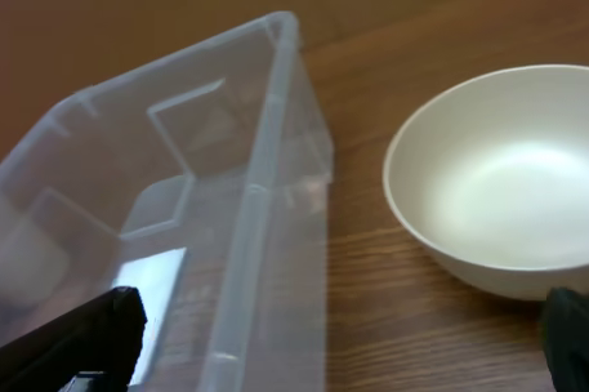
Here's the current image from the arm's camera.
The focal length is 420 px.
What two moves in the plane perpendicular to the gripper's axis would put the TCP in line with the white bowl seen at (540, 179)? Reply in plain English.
It's 14.6 centimeters to the right and 6.8 centimeters down in the gripper's frame.
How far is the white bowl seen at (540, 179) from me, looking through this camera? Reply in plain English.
Depth: 30.1 centimeters.
